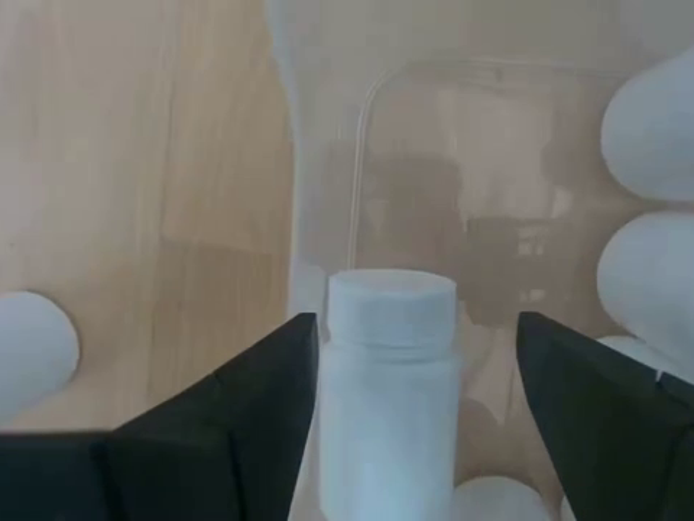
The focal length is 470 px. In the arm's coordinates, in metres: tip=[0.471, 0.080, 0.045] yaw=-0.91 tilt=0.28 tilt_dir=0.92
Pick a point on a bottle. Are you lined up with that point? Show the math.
Bottle: pixel (389, 356)
Spot straight below the gripper: (410, 329)
Offset right in the picture ≈ -0.005 m
Offset up in the picture ≈ -0.008 m
Picture right, in the arm's axes = (cos(yaw), sin(yaw)) = (cos(-0.91), sin(-0.91)) = (0.614, -0.790)
Picture up, in the arm's axes = (-sin(yaw), cos(yaw)) = (0.790, 0.614)
Move = offset right × picture right + offset up × picture up = -0.005 × (0.614, -0.790) + (-0.008) × (0.790, 0.614) = (-0.009, -0.001) m
New position = tip + move = (0.471, 0.080) + (-0.009, -0.001) = (0.462, 0.079) m
Distance to move = √((-0.009)² + (-0.001)²) = 0.009 m
Lined up (within 0.02 m)? 0.009 < 0.02, so yes
